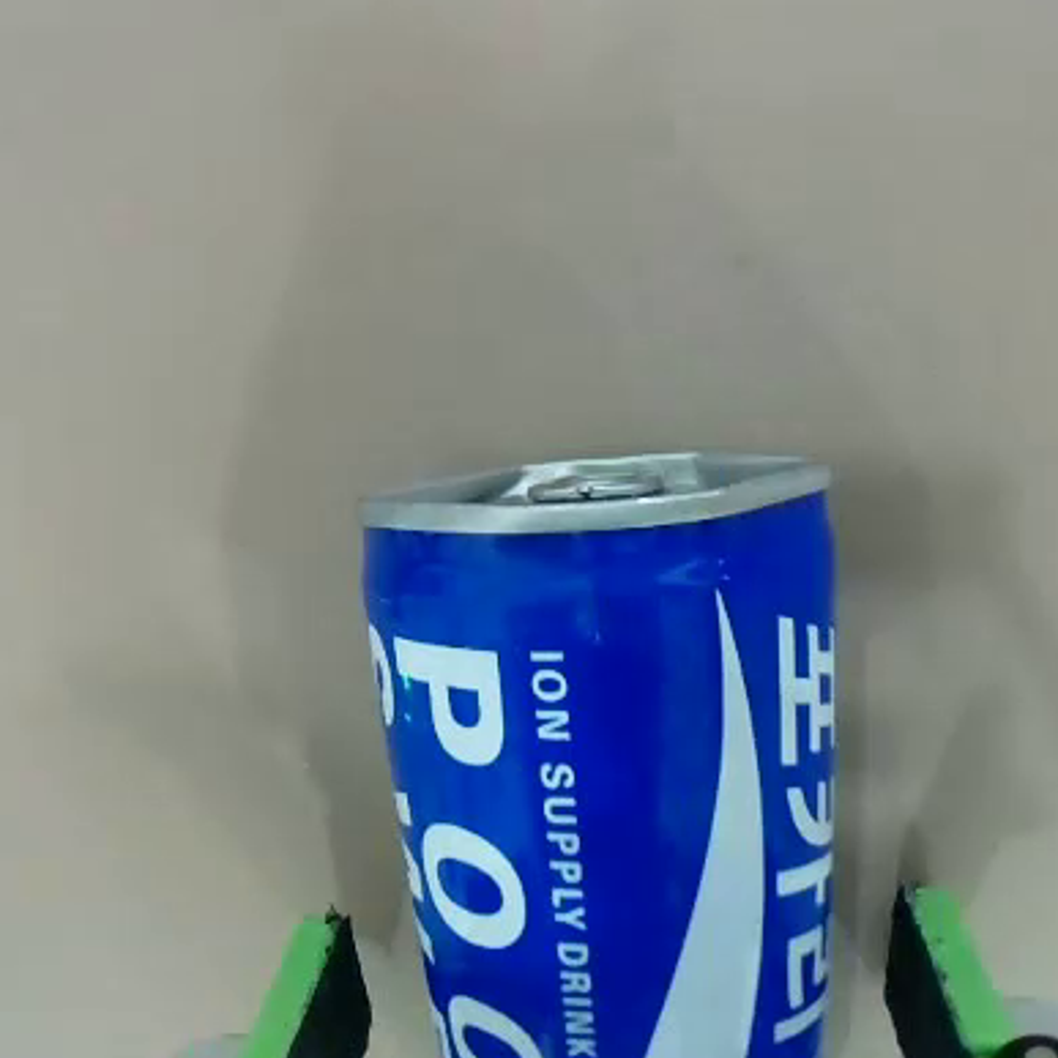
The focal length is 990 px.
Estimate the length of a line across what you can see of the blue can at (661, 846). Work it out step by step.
Real size ≈ 4.7 cm
Opposite edges: (405, 846), (829, 846)
Apparent size = 829 - 405 = 424 px
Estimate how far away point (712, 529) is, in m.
0.092
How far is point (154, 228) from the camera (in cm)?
13.7
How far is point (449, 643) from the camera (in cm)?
9.5
